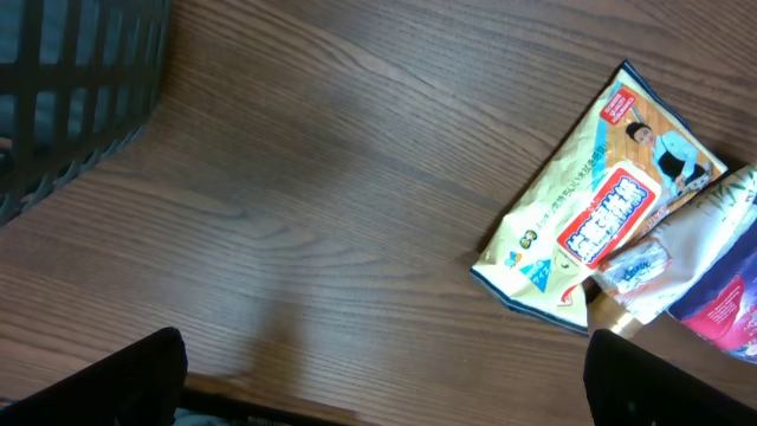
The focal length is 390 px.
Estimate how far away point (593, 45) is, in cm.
32.3
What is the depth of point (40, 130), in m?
0.160
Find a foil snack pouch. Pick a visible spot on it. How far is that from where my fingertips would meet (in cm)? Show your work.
Where the fingertips would meet: pixel (377, 350), depth ~ 9.5 cm
Foil snack pouch: pixel (632, 165), depth ~ 32.9 cm
Ahead = object depth - fingertip depth = 32.9 - 9.5 = 23.4 cm
Right of the fingertips ~ 21.8 cm
Down from the fingertips ~ -7.6 cm
Distance = sqrt(ahead**2 + right**2 + down**2) = sqrt(23.4**2 + 21.8**2 + (-7.6)**2) = 32.9 cm
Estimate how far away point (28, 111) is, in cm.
14.9
